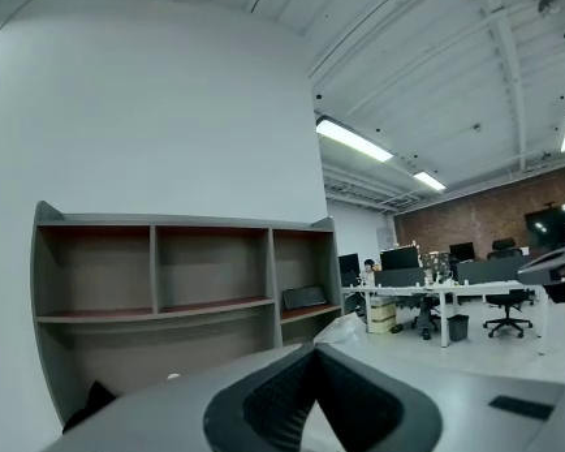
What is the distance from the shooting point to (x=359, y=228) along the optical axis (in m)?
4.864

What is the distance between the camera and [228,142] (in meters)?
0.731

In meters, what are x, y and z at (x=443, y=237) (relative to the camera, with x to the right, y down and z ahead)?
(3.989, 0.223, 3.938)

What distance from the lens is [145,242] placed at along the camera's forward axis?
52.7 centimetres

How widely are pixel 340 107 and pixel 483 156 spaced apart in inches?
122.71

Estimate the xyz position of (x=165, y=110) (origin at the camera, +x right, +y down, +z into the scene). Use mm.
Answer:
(-434, -426, 639)

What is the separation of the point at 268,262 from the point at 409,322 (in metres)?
3.553

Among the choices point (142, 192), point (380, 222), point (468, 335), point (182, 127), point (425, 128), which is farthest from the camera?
point (380, 222)

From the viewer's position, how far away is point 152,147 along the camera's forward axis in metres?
0.595

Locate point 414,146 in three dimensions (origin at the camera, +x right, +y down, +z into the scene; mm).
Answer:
(2071, -1337, 2647)

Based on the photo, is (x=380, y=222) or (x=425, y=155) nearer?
(x=425, y=155)

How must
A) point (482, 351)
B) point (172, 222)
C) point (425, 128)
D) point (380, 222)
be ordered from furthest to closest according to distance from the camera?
point (380, 222)
point (425, 128)
point (482, 351)
point (172, 222)

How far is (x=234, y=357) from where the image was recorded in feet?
1.830

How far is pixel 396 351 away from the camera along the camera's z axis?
1.912 m

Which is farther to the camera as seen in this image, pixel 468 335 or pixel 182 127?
pixel 468 335

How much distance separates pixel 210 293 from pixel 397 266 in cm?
265.9

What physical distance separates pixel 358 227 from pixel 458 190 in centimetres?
275.5

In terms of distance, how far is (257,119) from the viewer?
2.699ft

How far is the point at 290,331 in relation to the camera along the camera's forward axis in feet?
2.189

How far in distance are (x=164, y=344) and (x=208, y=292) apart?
8.04 inches

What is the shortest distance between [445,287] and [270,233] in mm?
2327

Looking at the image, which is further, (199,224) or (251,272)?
(251,272)

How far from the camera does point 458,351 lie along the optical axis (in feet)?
4.671
